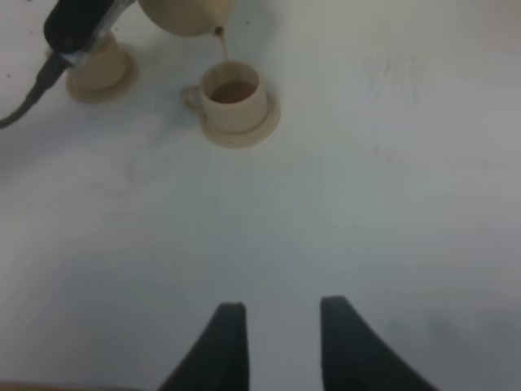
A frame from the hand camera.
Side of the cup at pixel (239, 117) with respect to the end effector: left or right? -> Hmm, left.
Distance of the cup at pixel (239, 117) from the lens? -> Approximately 366 millimeters.
